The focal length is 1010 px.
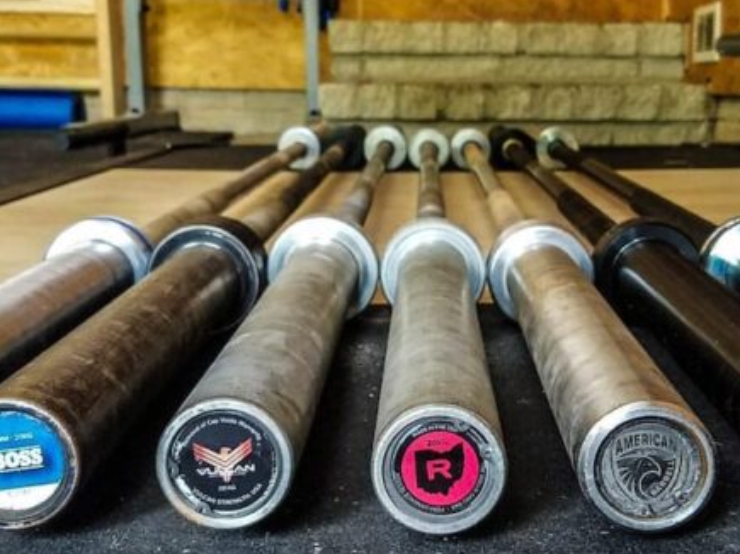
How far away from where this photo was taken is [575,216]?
1683 millimetres

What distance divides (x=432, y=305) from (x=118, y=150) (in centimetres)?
291

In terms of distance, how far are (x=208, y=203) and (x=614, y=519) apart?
3.91 feet

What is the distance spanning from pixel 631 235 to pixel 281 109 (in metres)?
4.19

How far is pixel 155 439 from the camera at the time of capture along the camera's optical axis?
871mm

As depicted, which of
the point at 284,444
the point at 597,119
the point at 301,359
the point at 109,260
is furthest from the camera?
the point at 597,119

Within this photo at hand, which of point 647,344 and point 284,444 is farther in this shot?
point 647,344

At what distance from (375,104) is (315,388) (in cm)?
342

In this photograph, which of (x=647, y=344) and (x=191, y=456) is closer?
(x=191, y=456)

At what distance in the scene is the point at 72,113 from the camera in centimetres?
506

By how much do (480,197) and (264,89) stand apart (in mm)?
2944

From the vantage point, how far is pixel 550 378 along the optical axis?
81cm

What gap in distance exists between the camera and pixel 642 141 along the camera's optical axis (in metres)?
4.15

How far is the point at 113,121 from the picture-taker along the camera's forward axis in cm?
378

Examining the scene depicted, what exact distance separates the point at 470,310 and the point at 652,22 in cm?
400

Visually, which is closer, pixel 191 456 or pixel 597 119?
pixel 191 456

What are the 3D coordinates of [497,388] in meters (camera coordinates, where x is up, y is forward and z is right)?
(-0.11, 1.00, 0.13)

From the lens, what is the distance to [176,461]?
2.24ft

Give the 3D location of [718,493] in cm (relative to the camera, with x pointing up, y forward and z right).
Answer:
(-16, 74, 26)

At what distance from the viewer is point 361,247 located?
1189 mm

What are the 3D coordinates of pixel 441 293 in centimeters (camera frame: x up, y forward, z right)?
(-2, 97, 7)

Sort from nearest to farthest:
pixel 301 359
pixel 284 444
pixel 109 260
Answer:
1. pixel 284 444
2. pixel 301 359
3. pixel 109 260

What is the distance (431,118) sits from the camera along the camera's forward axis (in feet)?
13.6
